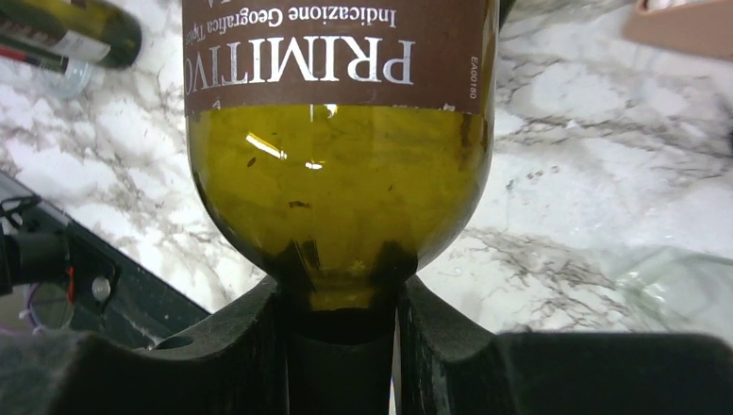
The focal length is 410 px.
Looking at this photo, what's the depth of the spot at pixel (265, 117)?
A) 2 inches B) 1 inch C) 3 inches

C

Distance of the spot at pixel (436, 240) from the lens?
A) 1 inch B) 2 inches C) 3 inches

C

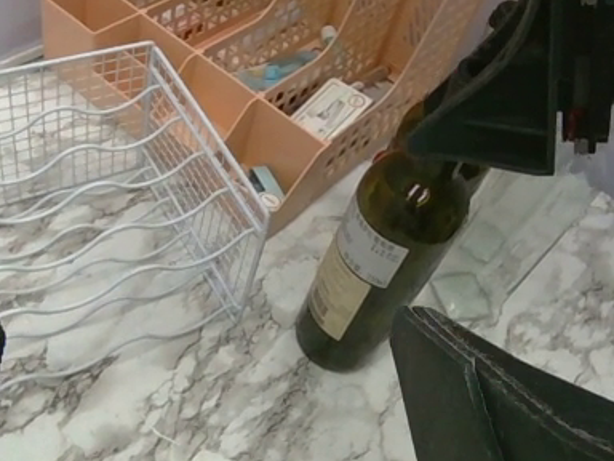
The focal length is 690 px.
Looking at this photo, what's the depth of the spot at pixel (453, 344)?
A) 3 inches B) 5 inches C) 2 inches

B

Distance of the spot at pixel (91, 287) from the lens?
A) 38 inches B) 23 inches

B

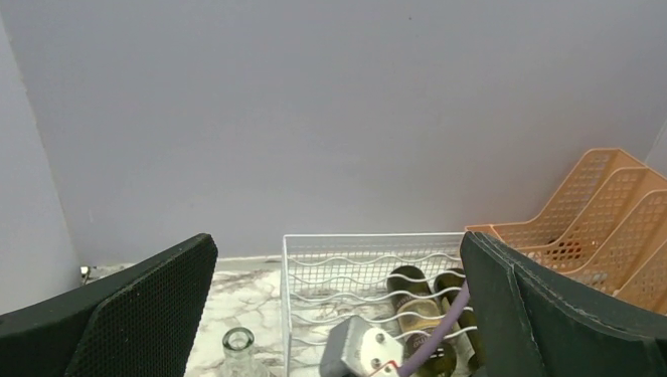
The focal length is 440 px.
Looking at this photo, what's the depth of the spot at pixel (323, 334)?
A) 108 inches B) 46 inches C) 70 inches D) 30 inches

D

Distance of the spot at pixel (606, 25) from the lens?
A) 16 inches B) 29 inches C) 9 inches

B

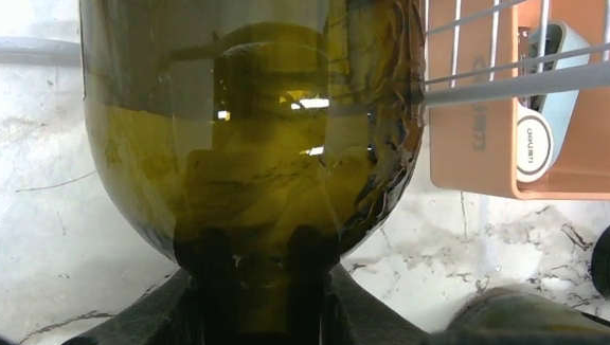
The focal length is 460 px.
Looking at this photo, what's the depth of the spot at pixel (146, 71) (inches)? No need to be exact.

3 inches

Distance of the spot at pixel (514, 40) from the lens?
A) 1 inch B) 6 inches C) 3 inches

B

